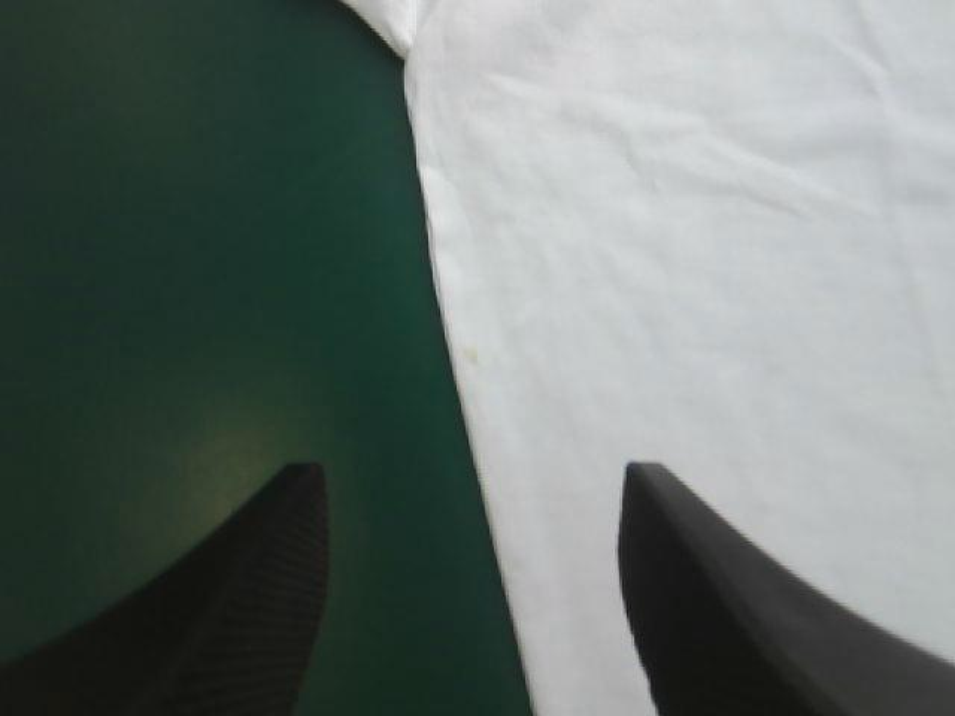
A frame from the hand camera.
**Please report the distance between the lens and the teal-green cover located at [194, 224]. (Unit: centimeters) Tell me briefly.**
About 25.6 centimetres from the camera.

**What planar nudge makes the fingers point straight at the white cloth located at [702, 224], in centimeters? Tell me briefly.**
Move 7.3 centimetres to the right and 1.7 centimetres up.

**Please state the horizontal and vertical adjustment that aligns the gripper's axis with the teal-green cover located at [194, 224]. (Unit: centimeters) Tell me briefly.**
Translate 9.6 centimetres to the left and 1.3 centimetres up.

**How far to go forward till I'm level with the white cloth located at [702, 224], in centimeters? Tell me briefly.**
13.1 centimetres more.

